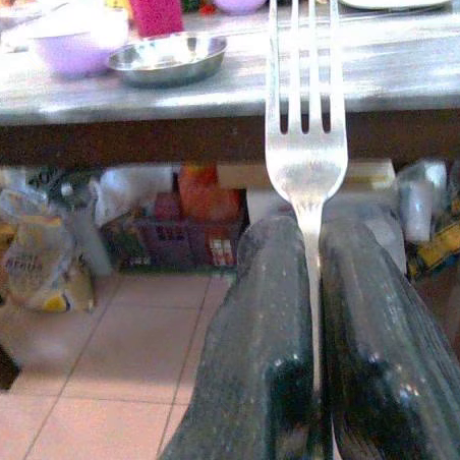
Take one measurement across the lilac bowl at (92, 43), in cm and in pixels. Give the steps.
Physical size ≈ 11.4 cm
Opposite edges: (34, 46), (125, 42)
Size in pixels = √((125 − 34)² + (46 − 42)²) = 91 px
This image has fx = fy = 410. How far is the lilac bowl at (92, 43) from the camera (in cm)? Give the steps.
Distance = focal length × physical size / size in pixels = 410 × 11.4 / 91 = 51.4 cm
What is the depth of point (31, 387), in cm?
99.3
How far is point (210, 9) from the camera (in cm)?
90.2
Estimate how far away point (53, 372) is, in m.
1.017
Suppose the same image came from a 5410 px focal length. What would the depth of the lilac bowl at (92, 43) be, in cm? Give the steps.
Distance = focal length × physical size / size in pixels = 5410 × 11.4 / 91 = 677.7 cm
